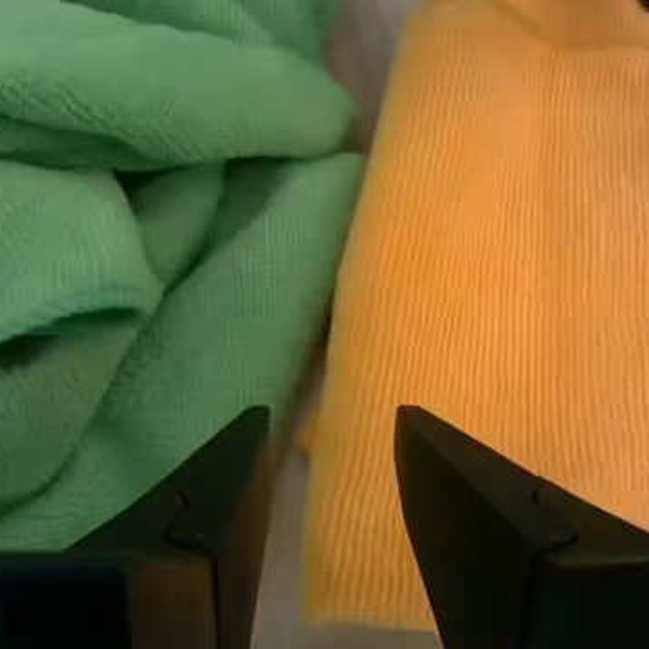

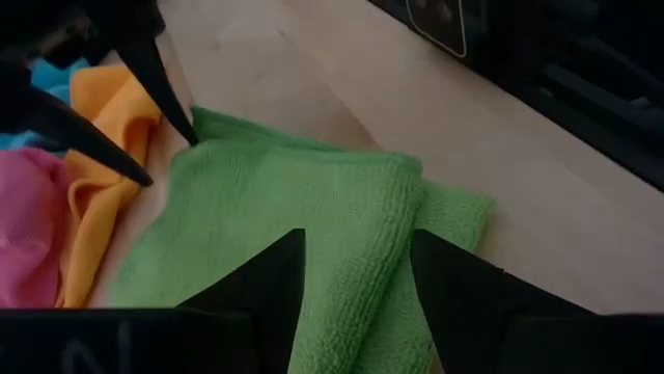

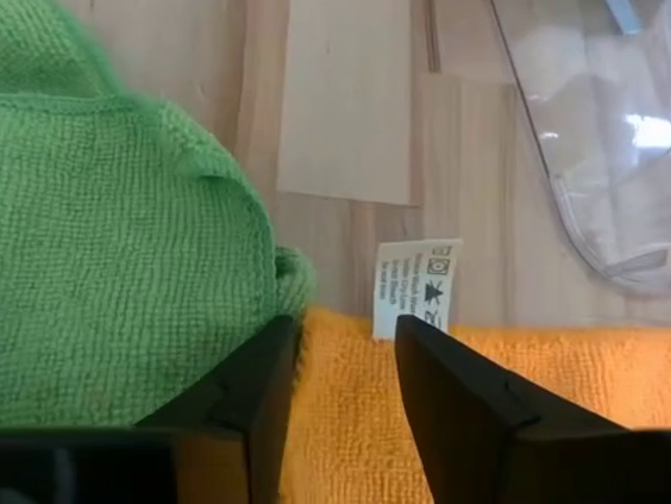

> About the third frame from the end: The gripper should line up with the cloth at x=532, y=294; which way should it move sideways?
Right.
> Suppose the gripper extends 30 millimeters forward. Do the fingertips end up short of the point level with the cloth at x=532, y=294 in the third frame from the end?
Yes.
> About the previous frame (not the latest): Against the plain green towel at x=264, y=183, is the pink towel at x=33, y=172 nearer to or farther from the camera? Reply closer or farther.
Farther.
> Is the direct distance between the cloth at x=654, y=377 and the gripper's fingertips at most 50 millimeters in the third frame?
No.
